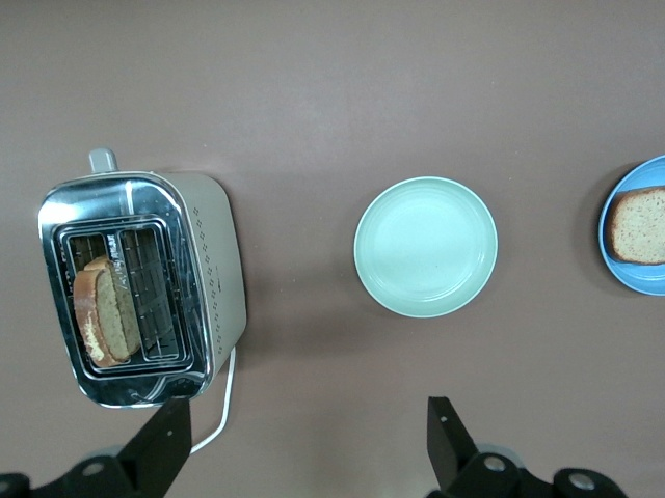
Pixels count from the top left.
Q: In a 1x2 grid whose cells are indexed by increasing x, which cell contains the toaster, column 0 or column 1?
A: Column 0.
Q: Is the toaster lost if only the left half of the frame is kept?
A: No.
